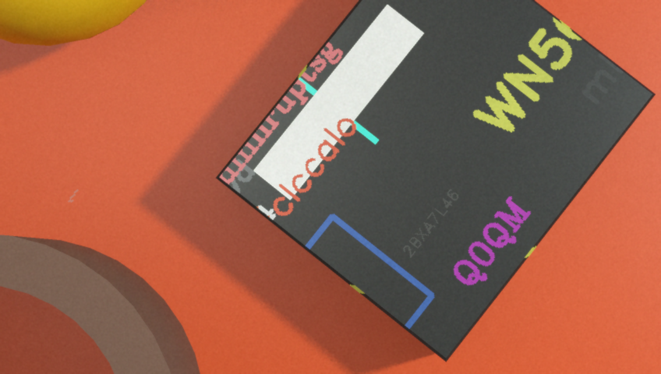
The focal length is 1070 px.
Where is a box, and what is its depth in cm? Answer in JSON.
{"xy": [435, 151], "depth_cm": 28.2}
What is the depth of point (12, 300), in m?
0.307
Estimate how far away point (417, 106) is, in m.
0.283
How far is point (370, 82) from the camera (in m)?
0.284
